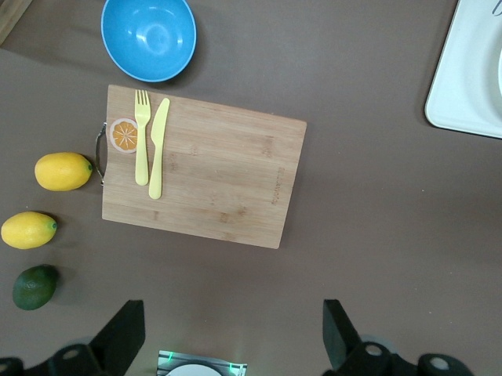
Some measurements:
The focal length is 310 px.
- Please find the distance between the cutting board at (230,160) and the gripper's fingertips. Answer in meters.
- 0.375 m
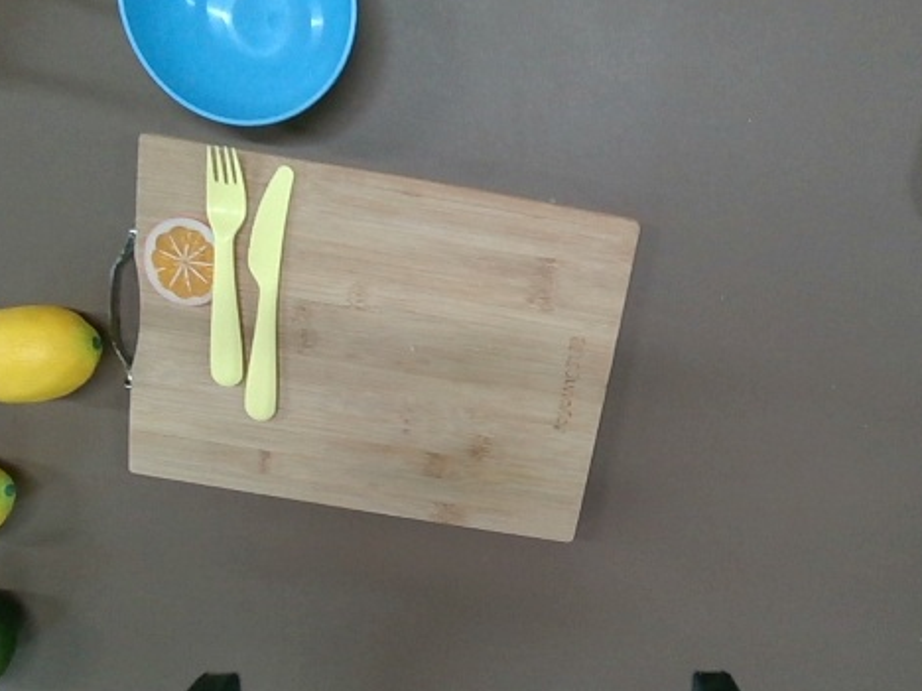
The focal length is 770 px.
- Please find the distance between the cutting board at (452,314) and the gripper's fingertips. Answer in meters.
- 0.375 m
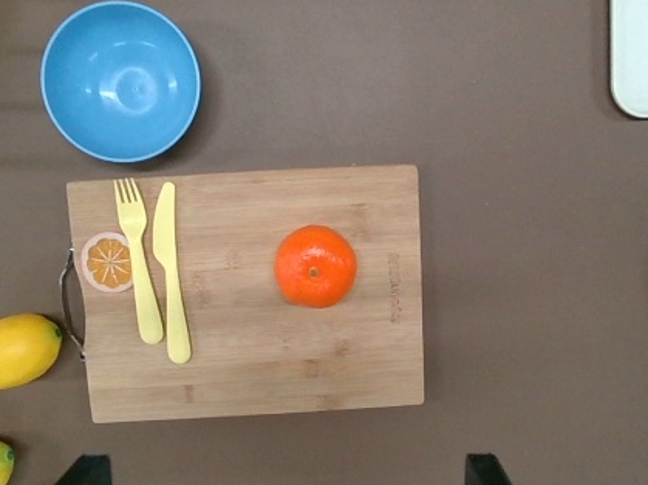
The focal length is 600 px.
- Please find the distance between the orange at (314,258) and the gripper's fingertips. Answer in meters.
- 0.355 m
